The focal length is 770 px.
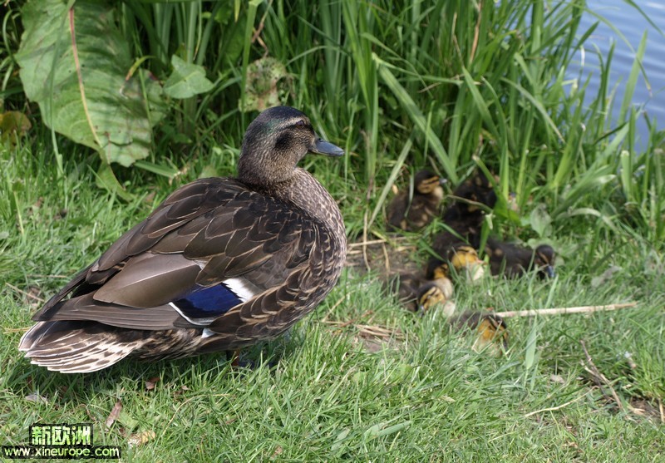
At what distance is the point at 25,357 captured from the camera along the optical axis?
265cm

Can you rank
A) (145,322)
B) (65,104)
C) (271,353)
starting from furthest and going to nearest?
(65,104) → (271,353) → (145,322)

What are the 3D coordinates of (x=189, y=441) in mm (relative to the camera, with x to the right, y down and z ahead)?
(-468, 690, 2512)

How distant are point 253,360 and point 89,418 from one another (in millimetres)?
697

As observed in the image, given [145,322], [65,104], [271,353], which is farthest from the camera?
[65,104]

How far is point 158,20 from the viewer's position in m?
3.97

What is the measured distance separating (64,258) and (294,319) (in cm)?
123

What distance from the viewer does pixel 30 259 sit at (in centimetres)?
335

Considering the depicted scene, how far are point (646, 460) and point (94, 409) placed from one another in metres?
1.96

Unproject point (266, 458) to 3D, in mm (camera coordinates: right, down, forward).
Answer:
(-213, 733, 2473)

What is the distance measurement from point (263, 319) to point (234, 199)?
49cm

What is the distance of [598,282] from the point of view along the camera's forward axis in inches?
155

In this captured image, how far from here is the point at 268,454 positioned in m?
2.48

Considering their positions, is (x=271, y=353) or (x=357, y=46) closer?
(x=271, y=353)

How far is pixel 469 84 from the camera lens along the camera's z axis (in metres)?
3.95

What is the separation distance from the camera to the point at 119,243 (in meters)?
2.79

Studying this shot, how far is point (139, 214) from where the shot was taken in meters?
3.92

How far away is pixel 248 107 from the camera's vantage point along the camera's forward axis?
13.4ft

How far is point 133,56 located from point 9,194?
107 cm

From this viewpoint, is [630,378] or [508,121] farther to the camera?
[508,121]

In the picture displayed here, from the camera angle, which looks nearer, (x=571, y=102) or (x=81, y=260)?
(x=81, y=260)

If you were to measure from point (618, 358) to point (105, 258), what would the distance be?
2.21m

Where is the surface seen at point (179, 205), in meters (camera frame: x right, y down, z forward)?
(-0.57, -0.10, 2.85)
